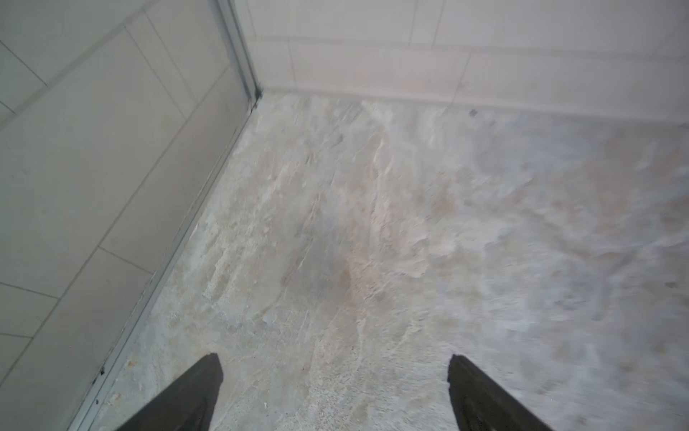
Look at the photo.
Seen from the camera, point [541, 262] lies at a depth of 26.2 centimeters.
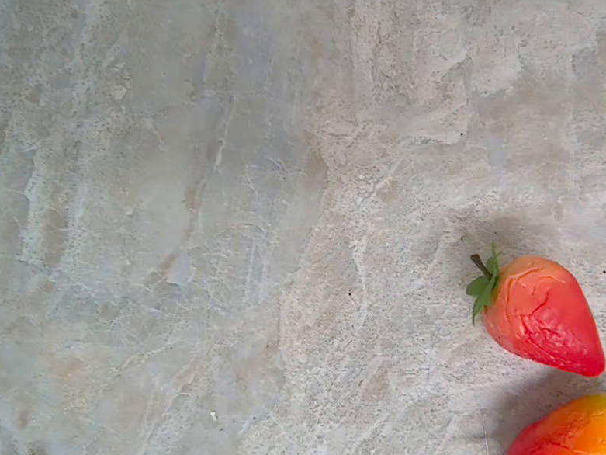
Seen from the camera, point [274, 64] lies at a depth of 32.6 centimeters.
